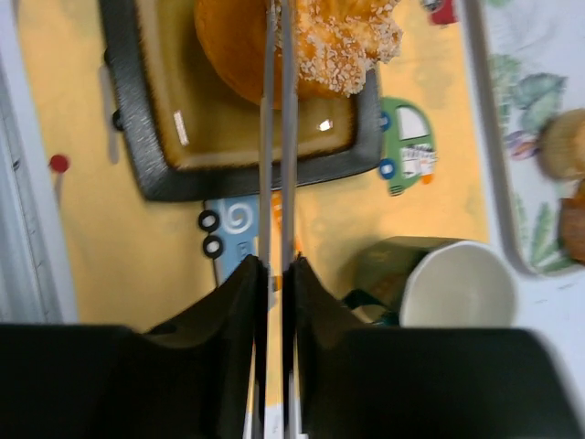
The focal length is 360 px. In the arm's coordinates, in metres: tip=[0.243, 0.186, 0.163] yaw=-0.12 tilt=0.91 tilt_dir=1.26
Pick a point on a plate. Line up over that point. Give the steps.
Plate: at (151, 137)
Going straight down, the gripper lands at: (240, 244)
Offset right in the image ≈ -0.068 m
Offset up in the image ≈ 0.078 m
Image right, in the arm's axes = (cos(yaw), sin(yaw)) = (cos(-0.12), sin(-0.12)) = (0.993, -0.120)
Image up, in the arm's axes = (-sin(yaw), cos(yaw)) = (0.120, 0.993)
Move = offset right × image right + offset up × image up = -0.068 × (0.993, -0.120) + 0.078 × (0.120, 0.993) = (-0.058, 0.086) m
New position = tip + move = (0.243, 0.186) + (-0.058, 0.086) = (0.185, 0.272) m
Distance to move = √((-0.058)² + 0.086²) = 0.104 m
Lined up to begin with (within 0.02 m)? 0.104 ≥ 0.02, so no
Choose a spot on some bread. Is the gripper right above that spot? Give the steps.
Bread: at (315, 46)
Going straight down, the gripper lands at: (240, 244)
Offset right in the image ≈ 0.028 m
Offset up in the image ≈ 0.113 m
Image right, in the arm's axes = (cos(yaw), sin(yaw)) = (cos(-0.12), sin(-0.12)) = (0.993, -0.120)
Image up, in the arm's axes = (-sin(yaw), cos(yaw)) = (0.120, 0.993)
Move = offset right × image right + offset up × image up = 0.028 × (0.993, -0.120) + 0.113 × (0.120, 0.993) = (0.041, 0.109) m
New position = tip + move = (0.243, 0.186) + (0.041, 0.109) = (0.284, 0.295) m
Distance to move = √(0.041² + 0.109²) = 0.116 m
Lined up (within 0.02 m)? 0.116 ≥ 0.02, so no
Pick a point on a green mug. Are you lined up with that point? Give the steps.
Green mug: at (448, 283)
Going straight down, the gripper lands at: (240, 244)
Offset right in the image ≈ 0.153 m
Offset up in the image ≈ -0.027 m
Image right, in the arm's axes = (cos(yaw), sin(yaw)) = (cos(-0.12), sin(-0.12)) = (0.993, -0.120)
Image up, in the arm's axes = (-sin(yaw), cos(yaw)) = (0.120, 0.993)
Move = offset right × image right + offset up × image up = 0.153 × (0.993, -0.120) + (-0.027) × (0.120, 0.993) = (0.149, -0.045) m
New position = tip + move = (0.243, 0.186) + (0.149, -0.045) = (0.392, 0.141) m
Distance to move = √(0.149² + (-0.045)²) = 0.156 m
Lined up (within 0.02 m)? 0.156 ≥ 0.02, so no
